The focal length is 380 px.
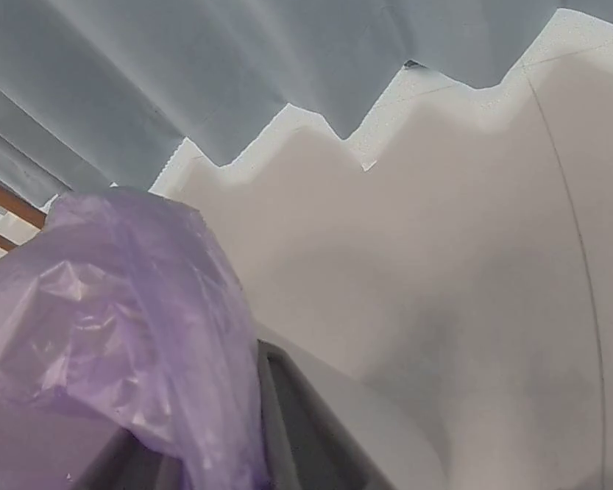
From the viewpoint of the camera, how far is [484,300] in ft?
1.06

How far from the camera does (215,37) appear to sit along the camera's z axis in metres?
0.42

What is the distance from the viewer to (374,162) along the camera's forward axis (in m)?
0.44

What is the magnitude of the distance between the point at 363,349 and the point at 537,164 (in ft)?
0.79

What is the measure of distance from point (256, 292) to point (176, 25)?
0.33m

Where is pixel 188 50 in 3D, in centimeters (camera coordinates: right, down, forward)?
(-14.2, -23.9, 41.4)

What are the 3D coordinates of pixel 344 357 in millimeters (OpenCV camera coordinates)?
(36, 104, 359)

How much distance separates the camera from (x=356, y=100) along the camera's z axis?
422mm

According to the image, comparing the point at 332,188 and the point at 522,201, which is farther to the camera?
the point at 332,188

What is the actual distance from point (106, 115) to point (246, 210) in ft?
0.89

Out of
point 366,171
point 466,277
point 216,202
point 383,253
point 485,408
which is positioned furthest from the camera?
point 216,202

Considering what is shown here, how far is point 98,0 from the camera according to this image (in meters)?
0.32

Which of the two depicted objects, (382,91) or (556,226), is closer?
(556,226)

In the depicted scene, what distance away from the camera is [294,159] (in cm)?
50.7

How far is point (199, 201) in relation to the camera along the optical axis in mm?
568

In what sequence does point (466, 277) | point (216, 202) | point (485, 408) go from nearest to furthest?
1. point (485, 408)
2. point (466, 277)
3. point (216, 202)

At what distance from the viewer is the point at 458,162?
39.0 cm

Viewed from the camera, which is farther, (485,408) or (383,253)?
(383,253)

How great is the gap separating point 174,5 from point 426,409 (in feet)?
1.59

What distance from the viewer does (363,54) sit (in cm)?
38.9

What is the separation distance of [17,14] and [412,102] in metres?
0.55

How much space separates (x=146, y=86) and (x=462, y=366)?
453mm

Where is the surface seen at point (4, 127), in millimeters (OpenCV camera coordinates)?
(-520, -185, 505)
